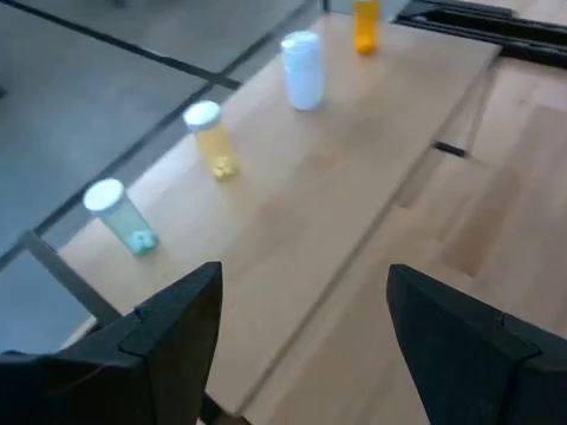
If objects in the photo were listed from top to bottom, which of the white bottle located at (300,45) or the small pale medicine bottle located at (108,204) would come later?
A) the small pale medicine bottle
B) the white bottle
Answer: A) the small pale medicine bottle
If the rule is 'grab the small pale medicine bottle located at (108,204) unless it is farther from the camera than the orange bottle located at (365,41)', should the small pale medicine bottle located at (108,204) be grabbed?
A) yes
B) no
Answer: A) yes
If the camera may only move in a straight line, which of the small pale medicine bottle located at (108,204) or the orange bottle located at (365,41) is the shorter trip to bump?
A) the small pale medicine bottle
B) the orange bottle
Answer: A) the small pale medicine bottle
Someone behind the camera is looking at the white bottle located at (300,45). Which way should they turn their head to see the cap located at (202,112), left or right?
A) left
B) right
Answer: A) left
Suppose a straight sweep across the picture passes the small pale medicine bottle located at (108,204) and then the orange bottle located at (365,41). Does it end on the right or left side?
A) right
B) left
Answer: A) right
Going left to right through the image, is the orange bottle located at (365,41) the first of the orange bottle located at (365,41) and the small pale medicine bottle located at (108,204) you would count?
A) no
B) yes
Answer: A) no
